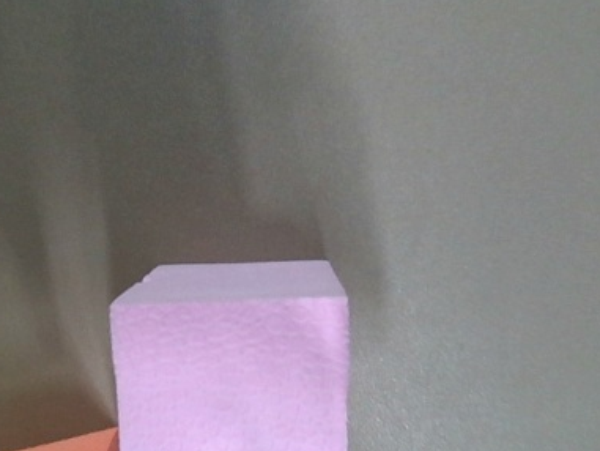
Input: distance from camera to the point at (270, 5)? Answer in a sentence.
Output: From the viewpoint of this photo, the point at (270, 5) is 8.0 in away.
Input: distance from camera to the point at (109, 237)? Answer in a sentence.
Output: From the viewpoint of this photo, the point at (109, 237) is 8.1 in away.
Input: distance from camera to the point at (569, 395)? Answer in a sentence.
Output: From the viewpoint of this photo, the point at (569, 395) is 8.8 in away.
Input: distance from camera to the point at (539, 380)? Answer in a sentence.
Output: From the viewpoint of this photo, the point at (539, 380) is 8.7 in away.
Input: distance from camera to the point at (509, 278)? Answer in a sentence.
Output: From the viewpoint of this photo, the point at (509, 278) is 8.5 in away.
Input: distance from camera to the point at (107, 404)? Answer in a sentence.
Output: From the viewpoint of this photo, the point at (107, 404) is 8.4 in away.
